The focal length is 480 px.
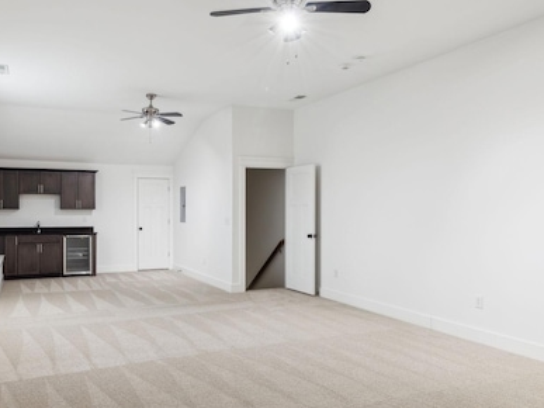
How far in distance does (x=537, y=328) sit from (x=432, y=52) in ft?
9.61

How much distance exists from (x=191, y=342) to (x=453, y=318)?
2.78 m

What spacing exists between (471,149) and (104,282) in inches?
256

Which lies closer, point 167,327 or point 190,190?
point 167,327

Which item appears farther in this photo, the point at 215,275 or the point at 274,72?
the point at 215,275

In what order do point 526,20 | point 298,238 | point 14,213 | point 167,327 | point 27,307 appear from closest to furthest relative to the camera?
point 526,20
point 167,327
point 27,307
point 298,238
point 14,213

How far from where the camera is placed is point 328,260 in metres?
7.20

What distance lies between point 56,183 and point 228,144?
3.99 m

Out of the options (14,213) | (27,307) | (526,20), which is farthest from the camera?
(14,213)

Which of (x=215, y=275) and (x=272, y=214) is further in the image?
(x=272, y=214)

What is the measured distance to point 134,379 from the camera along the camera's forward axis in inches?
145

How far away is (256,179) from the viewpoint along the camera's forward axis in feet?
32.0

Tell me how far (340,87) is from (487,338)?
362 cm

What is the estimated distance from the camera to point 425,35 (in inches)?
188

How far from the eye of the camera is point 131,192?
33.2 feet

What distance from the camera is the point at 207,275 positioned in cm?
852

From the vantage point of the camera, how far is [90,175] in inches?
373

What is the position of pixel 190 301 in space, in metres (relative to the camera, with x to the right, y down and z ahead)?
(-1.19, 1.41, 6.79)

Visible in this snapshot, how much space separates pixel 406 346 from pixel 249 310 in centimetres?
223

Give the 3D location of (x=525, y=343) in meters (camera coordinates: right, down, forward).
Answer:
(2.29, 1.28, 4.56)

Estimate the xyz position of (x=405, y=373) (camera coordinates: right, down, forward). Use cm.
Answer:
(109, 139, 402)

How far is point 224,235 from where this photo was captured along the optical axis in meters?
7.85

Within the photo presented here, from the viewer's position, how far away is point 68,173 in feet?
30.6
